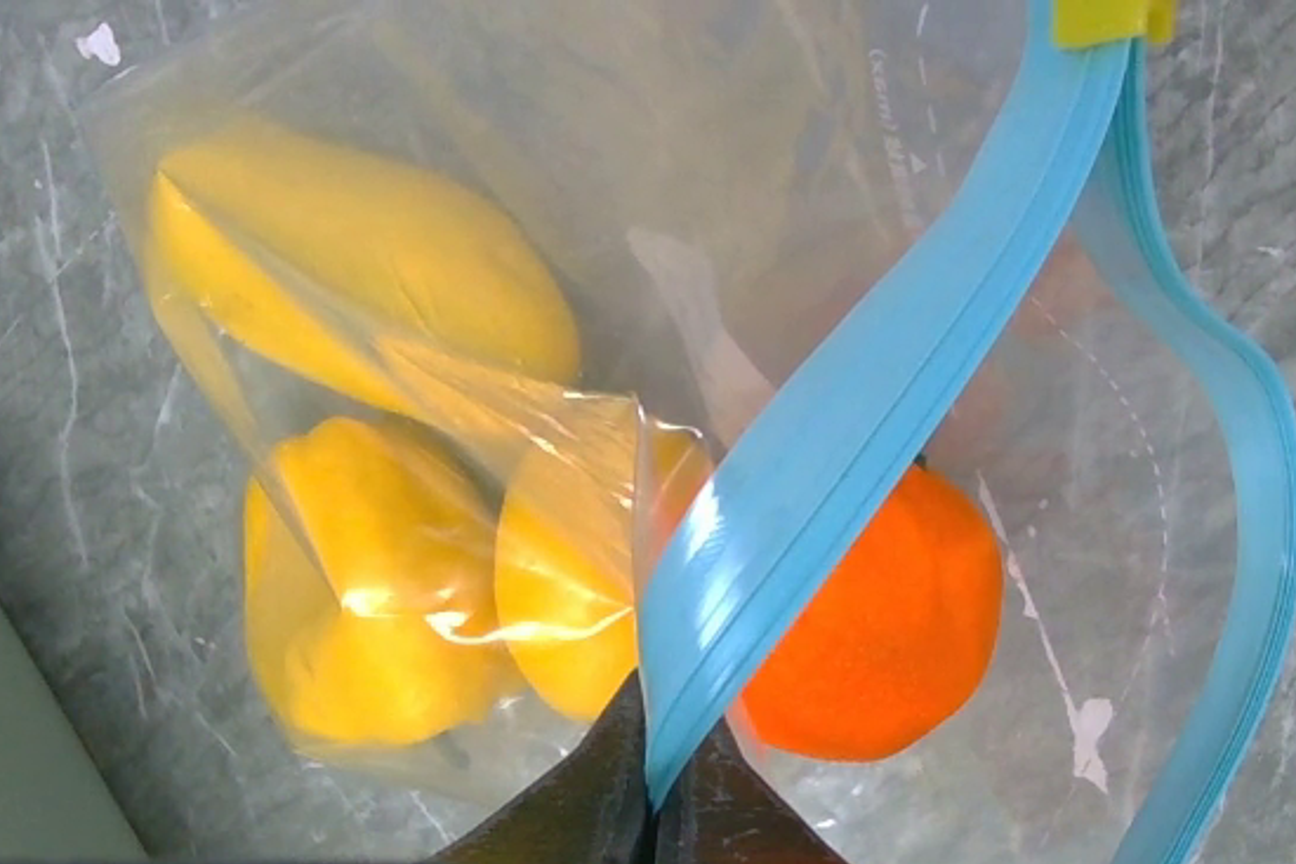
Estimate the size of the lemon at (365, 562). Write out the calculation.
Physical size ≈ 8.8 cm
Endpoints: (345, 420), (392, 743)
Size in the image = √((392 − 345)² + (743 − 420)²) = 326 px
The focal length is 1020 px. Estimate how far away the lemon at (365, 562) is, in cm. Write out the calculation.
Distance = focal length × physical size / size in the image = 1020 × 8.8 / 326 = 27.5 cm
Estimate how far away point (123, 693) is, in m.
0.35
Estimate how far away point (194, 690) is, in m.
0.35
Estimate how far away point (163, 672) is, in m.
0.35
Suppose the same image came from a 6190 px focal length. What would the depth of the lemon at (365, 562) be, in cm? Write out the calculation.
Distance = focal length × physical size / size in the image = 6190 × 8.8 / 326 = 167.1 cm
